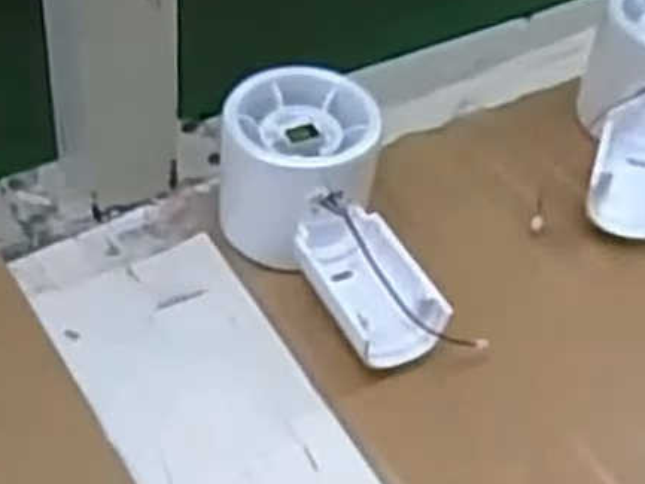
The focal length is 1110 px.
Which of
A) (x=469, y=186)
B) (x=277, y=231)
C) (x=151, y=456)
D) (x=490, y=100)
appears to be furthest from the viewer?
(x=490, y=100)

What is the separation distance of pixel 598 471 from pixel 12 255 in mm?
229

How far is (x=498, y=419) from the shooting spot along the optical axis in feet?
1.343

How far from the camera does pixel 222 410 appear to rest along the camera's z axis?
40.0 cm

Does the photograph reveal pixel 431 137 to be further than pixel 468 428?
Yes

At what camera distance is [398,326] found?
1.324ft

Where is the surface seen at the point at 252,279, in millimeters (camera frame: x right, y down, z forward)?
(-28, 15, 440)

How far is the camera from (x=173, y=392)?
1.323 ft

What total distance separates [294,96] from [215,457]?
0.469 feet

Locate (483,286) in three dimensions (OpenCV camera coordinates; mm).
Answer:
(58, 17, 447)

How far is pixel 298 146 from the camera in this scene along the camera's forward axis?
16.98 inches

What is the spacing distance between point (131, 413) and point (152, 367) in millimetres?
23

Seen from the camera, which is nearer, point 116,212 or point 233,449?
point 233,449

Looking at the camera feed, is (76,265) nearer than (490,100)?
Yes

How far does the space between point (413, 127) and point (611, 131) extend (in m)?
0.082

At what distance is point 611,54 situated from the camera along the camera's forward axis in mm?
496

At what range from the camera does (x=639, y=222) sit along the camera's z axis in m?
0.463

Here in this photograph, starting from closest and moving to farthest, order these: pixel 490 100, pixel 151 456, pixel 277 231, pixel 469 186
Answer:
pixel 151 456, pixel 277 231, pixel 469 186, pixel 490 100

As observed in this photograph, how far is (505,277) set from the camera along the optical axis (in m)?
0.452

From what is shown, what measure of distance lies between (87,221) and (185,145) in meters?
0.061

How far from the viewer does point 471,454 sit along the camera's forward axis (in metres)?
0.397

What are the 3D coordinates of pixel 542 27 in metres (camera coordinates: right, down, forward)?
(0.104, -0.106, 0.586)
